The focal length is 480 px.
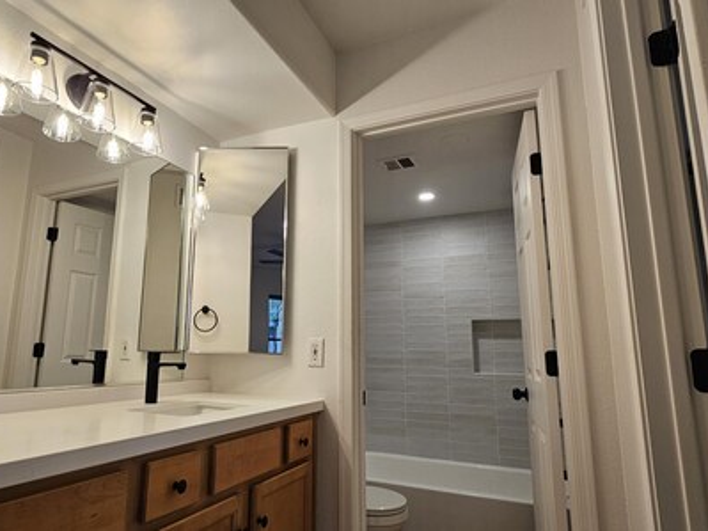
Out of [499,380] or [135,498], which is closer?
[135,498]

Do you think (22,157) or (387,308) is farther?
(387,308)

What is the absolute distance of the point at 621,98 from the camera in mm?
1303

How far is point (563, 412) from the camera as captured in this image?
172 cm

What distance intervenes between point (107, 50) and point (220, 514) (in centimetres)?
155

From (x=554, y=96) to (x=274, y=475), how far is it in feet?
5.36

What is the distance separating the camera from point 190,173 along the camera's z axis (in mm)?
2146

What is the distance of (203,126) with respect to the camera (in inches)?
86.4

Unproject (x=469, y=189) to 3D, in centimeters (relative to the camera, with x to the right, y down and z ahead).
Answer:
(78, -54, 355)

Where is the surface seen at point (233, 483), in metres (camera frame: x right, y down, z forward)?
(-0.34, 0.61, 1.31)

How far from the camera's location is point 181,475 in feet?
3.65

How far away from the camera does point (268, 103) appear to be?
203 cm

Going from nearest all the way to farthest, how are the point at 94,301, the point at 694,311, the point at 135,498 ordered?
the point at 135,498 < the point at 694,311 < the point at 94,301

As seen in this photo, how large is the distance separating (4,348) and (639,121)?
1.78 meters

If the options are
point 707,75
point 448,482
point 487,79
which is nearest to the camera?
point 707,75

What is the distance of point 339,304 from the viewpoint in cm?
198

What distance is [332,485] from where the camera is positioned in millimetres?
1871

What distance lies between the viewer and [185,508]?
1134 millimetres

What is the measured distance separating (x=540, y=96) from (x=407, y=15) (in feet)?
2.06

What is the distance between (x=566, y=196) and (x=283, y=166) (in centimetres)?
115

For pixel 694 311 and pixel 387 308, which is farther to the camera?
pixel 387 308

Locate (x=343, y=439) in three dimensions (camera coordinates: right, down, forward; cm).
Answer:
(-5, 68, 189)

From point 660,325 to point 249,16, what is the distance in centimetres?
142
